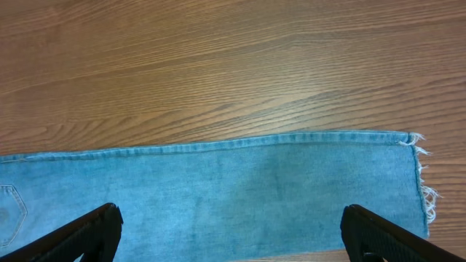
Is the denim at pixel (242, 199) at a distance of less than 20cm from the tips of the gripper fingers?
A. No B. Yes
A.
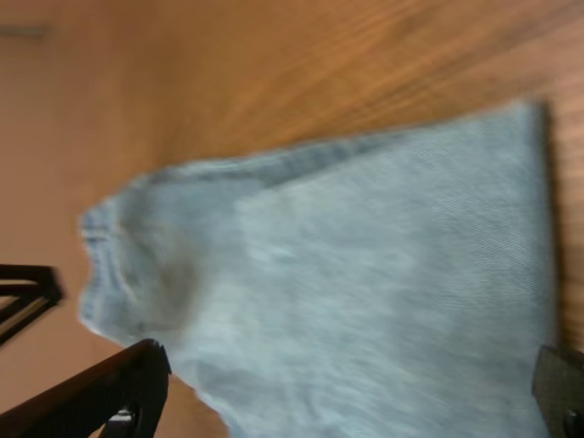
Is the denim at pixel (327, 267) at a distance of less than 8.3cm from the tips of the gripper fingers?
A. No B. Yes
A.
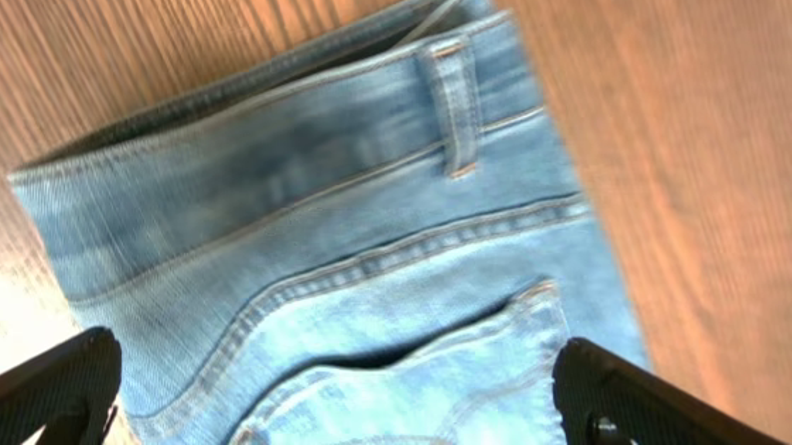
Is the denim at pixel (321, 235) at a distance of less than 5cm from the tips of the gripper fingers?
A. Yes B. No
B.
